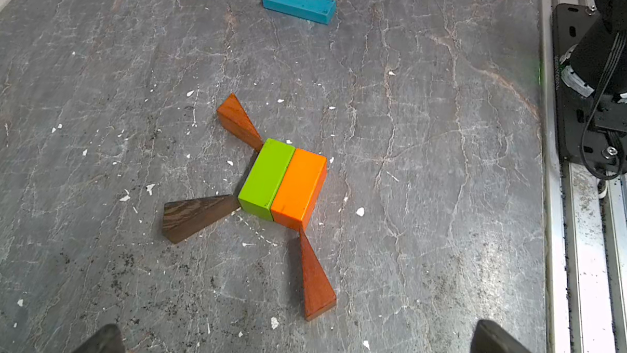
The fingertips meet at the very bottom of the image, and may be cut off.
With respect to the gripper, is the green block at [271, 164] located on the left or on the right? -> left
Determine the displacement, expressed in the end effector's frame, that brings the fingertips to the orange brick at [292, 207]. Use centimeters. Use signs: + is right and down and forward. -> -0.4, 8.2, 17.4
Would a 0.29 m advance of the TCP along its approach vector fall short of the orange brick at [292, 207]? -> No
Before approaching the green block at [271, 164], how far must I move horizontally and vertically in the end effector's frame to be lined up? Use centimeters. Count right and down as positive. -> -2.2, 6.3
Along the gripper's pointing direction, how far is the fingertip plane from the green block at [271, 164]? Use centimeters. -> 20.7
